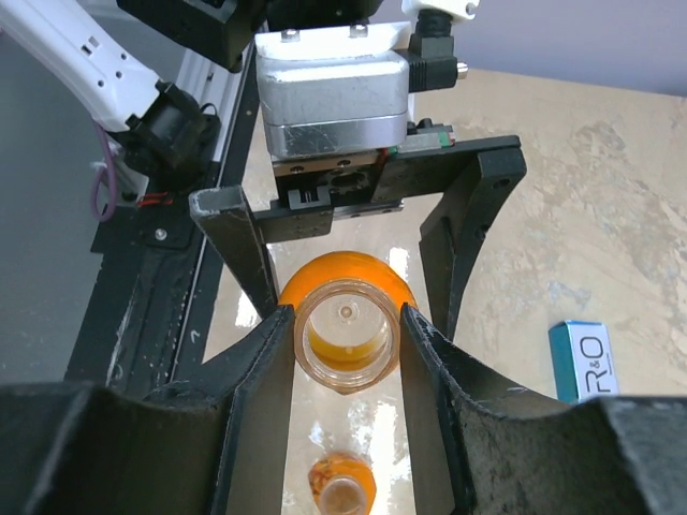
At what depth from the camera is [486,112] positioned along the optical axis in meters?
0.622

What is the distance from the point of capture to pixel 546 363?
505 mm

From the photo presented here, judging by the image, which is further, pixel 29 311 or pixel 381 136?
pixel 29 311

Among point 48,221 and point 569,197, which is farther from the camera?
point 569,197

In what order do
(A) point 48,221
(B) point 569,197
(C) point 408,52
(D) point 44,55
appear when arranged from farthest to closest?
(B) point 569,197, (A) point 48,221, (D) point 44,55, (C) point 408,52

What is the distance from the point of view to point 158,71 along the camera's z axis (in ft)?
2.035

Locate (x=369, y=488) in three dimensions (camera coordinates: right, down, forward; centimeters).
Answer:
(1.6, 20.0, 37.2)

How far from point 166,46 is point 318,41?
2.129 ft

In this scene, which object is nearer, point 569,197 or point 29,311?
point 29,311

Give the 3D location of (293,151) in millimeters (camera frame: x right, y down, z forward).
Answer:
(-17, -33, 125)

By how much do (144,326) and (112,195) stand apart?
17.1 cm

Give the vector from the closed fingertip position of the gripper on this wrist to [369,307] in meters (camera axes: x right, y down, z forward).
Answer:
(0.009, 0.000, 0.022)

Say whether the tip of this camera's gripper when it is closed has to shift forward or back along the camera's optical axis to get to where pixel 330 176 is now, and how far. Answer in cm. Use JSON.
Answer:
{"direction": "forward", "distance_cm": 5.8}

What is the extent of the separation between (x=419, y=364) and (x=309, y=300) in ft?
0.260

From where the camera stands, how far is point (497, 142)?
0.578 ft

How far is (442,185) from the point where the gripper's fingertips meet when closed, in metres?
0.090

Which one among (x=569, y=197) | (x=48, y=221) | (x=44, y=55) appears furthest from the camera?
(x=569, y=197)

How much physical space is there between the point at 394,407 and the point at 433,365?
0.84 inches

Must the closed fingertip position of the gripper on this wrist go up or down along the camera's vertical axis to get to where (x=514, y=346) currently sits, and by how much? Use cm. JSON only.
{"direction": "down", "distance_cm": 8.2}

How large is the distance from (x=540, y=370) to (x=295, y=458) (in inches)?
18.71

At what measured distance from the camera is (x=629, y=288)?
543 millimetres

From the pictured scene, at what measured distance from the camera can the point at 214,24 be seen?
8.16 inches

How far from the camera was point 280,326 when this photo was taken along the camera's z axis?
0.119 metres

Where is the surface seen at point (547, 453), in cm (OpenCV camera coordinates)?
(1.5, 1.5, 3.3)

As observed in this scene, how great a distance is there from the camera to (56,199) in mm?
534

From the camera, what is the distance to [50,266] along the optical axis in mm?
505

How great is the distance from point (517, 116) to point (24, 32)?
586mm
